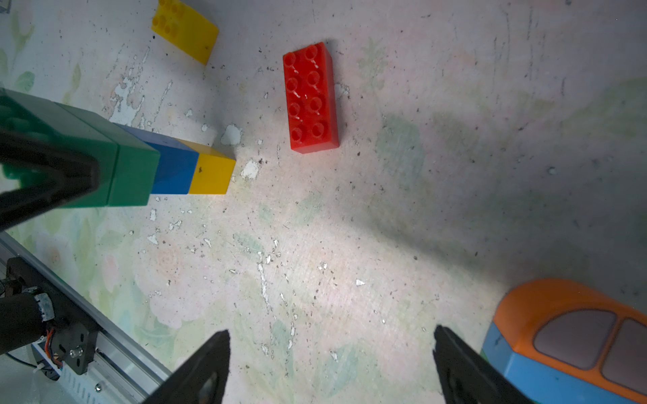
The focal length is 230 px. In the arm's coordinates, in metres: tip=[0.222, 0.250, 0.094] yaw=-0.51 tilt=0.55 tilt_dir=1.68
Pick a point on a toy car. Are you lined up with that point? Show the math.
Toy car: pixel (546, 300)
Going straight down, the gripper lands at: (363, 277)
Gap right in the image ≈ 0.100 m
Gap up in the image ≈ 0.006 m, after correcting for the viewing angle (in raw pixels, the point is below the landing spot)
Image right, in the arm's axes = (cos(yaw), sin(yaw)) = (cos(-0.51), sin(-0.51)) = (0.873, -0.488)
Image up, in the arm's axes = (-sin(yaw), cos(yaw)) = (0.488, 0.873)
Move = gap right × image right + gap up × image up = 0.100 × (0.873, -0.488) + 0.006 × (0.488, 0.873) = (0.090, -0.044) m
New position = tip + move = (0.222, 0.250) + (0.090, -0.044) = (0.312, 0.206) m
Length of the move = √(0.090² + (-0.044)²) = 0.100 m
Lined up (within 0.02 m)? 0.100 ≥ 0.02, so no
